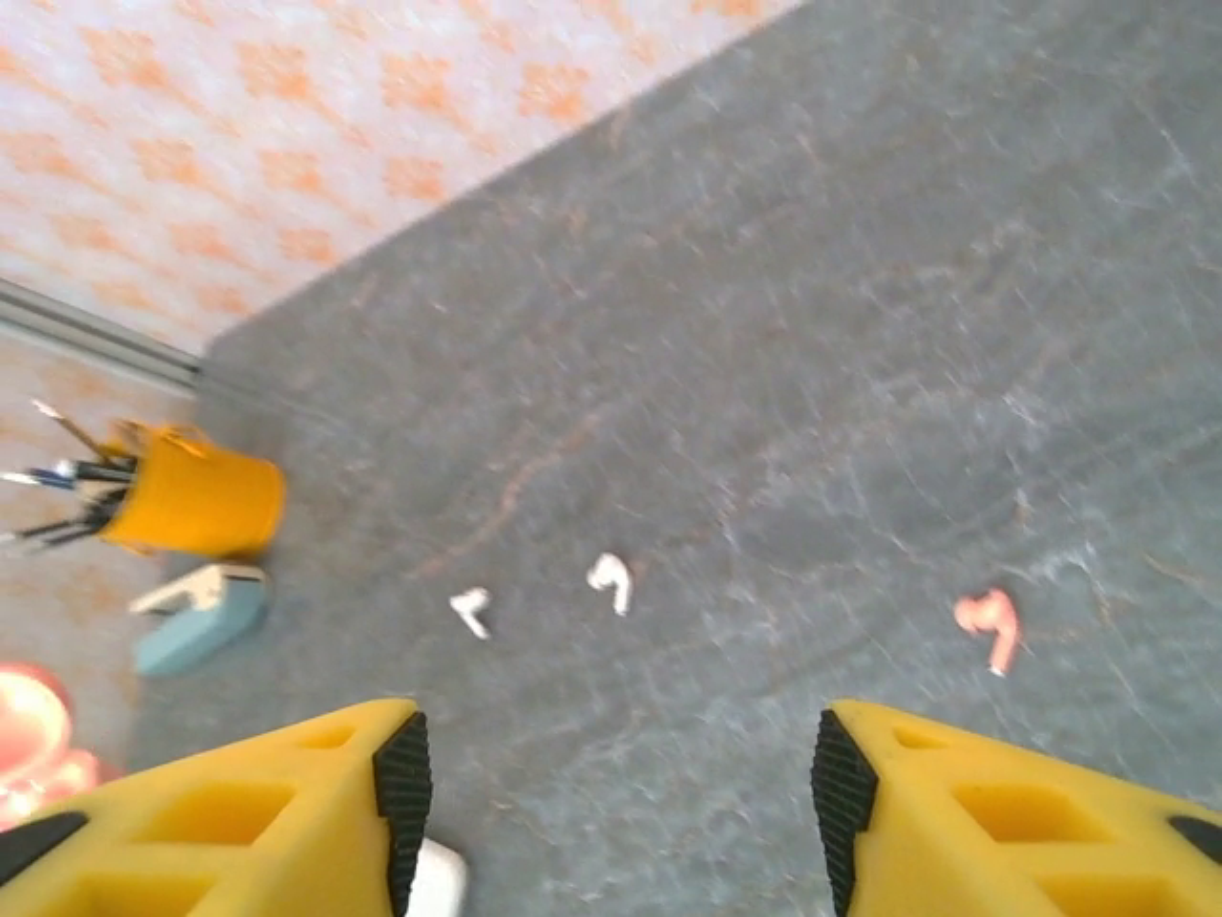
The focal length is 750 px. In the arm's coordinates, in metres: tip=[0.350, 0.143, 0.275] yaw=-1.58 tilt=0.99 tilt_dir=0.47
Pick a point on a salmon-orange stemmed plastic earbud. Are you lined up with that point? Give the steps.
Salmon-orange stemmed plastic earbud: at (990, 612)
Spot straight below the gripper: (1004, 744)
Offset right in the image: about 0.006 m
Offset up in the image: about 0.050 m
Image right, in the arm's axes = (cos(yaw), sin(yaw)) = (cos(-1.58), sin(-1.58)) = (-0.009, -1.000)
Image up, in the arm's axes = (-sin(yaw), cos(yaw)) = (1.000, -0.009)
Move = offset right * image right + offset up * image up = 0.006 * (-0.009, -1.000) + 0.050 * (1.000, -0.009) = (0.050, -0.006) m
Target = tip + move = (0.350, 0.143) + (0.050, -0.006) = (0.400, 0.137) m
Length of the move = sqrt(0.050^2 + (-0.006)^2) = 0.050 m
Lined up (within 0.02 m)? 0.050 >= 0.02, so no
